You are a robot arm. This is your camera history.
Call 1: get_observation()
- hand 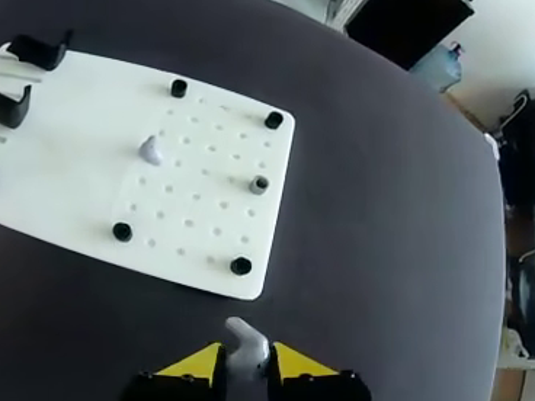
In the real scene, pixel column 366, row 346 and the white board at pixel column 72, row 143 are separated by 28.1 cm, point to point.
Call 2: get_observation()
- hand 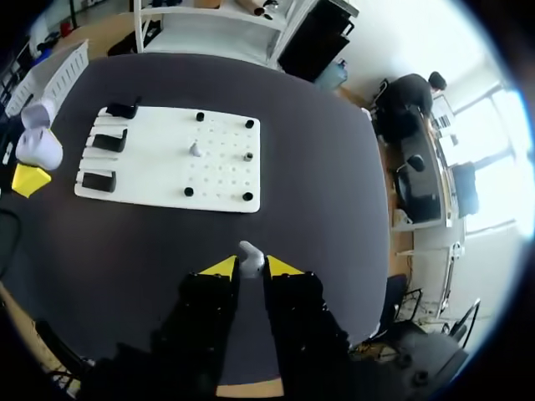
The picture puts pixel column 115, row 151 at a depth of 19.2 cm.
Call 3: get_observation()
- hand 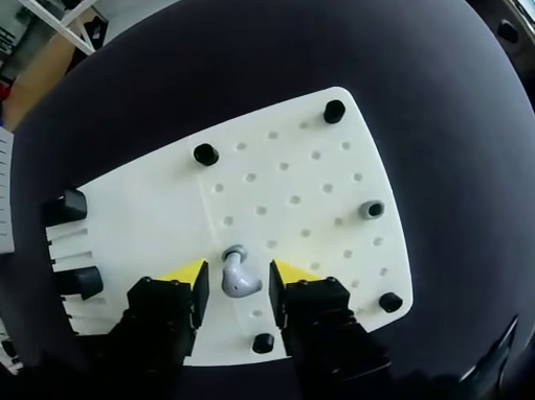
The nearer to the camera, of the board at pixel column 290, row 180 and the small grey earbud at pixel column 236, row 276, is the small grey earbud.
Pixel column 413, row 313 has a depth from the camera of 11.8 cm.
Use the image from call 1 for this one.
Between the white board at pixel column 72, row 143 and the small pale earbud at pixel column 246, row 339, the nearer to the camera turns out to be the small pale earbud.
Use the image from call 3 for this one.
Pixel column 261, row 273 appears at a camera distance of 12.4 cm.
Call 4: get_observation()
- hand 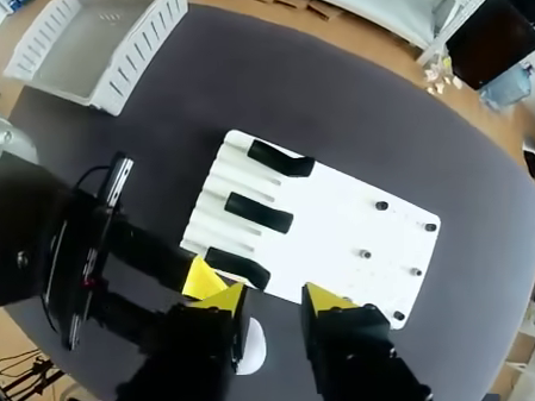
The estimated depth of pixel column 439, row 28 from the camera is 91.6 cm.
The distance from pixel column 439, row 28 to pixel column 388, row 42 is 35.3 cm.
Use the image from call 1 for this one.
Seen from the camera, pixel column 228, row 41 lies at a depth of 27.5 cm.
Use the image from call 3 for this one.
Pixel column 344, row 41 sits 13.6 cm from the camera.
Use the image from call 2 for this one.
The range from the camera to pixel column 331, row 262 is 28.2 cm.
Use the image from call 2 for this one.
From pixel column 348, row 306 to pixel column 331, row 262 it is 12.5 cm.
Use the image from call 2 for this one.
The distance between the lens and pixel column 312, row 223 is 28.3 cm.
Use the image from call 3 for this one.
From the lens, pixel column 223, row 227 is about 12.8 cm away.
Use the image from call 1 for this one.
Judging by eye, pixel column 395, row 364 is 23.1 cm from the camera.
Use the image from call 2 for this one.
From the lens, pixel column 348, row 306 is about 27.7 cm away.
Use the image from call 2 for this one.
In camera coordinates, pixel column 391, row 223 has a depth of 148.3 cm.
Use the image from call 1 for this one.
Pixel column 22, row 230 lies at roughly 15.8 cm from the camera.
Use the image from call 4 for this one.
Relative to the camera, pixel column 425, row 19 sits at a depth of 98.9 cm.
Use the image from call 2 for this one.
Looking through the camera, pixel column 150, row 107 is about 22.6 cm away.
